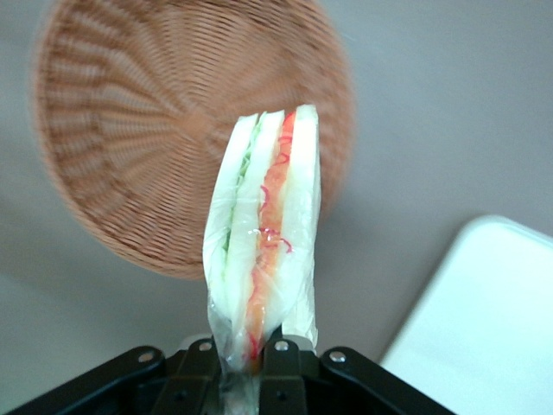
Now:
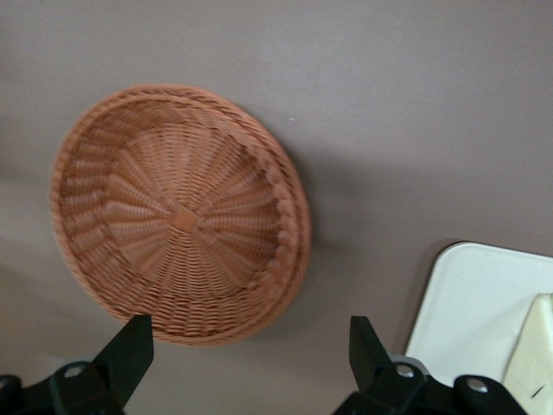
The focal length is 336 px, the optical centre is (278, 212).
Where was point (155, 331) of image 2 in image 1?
[127, 248]
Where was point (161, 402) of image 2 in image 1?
[106, 346]
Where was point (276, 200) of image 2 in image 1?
hidden
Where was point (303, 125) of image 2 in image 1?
[362, 44]
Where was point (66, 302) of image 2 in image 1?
[18, 202]
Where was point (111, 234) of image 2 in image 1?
[99, 125]
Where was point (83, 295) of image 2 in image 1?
[43, 197]
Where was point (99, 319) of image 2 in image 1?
[56, 231]
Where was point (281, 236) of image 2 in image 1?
hidden
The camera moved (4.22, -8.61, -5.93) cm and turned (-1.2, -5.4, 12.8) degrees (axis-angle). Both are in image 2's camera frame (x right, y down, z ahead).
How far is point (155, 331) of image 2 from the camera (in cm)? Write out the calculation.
In image 1: (127, 248)
Lens distortion: small
Without the rotation = (127, 248) rotated by (1.2, 5.4, -12.8) degrees = (174, 268)
Disparity in y = 268 - 331 = -63 px
Pixels from centre = 268 - 212 = 56 px
Depth = (focal length * move down - pixels from centre * move ahead) / disparity = (336 * (-8.61) - 56 * (-5.93)) / (-63) = (-2892.96 - (-332.08)) / (-63) = -2560.88 / (-63) = 40.6 cm
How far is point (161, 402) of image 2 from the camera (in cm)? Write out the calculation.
In image 1: (106, 346)
Lens distortion: small
Without the rotation = (106, 346) rotated by (1.2, 5.4, -12.8) degrees = (176, 363)
Disparity in y = 363 - 402 = -39 px
Pixels from centre = 363 - 212 = 151 px
Depth = (focal length * move down - pixels from centre * move ahead) / disparity = (336 * (-8.61) - 151 * (-5.93)) / (-39) = (-2892.96 - (-895.43)) / (-39) = -1997.53 / (-39) = 51.2 cm
